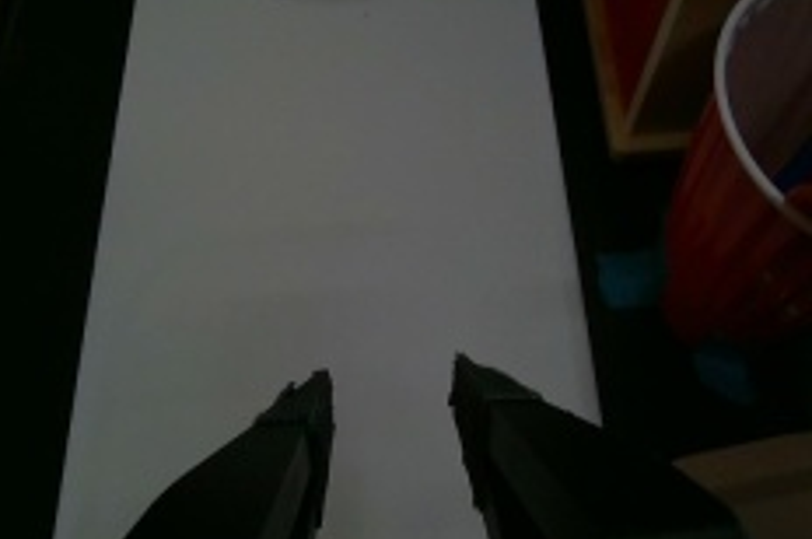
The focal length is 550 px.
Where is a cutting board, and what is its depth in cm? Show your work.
Position in the image: (362, 183)
Endpoints: (91, 294), (574, 284)
Size in the image = √((574 − 91)² + (294 − 284)²) = 483 px
Actual size ≈ 27.1 cm
Depth = focal length × actual size / size in the image = 550 × 27.1 / 483 = 30.9 cm
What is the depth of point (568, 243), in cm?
29.2
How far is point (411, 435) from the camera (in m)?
0.27
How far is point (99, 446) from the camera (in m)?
0.29
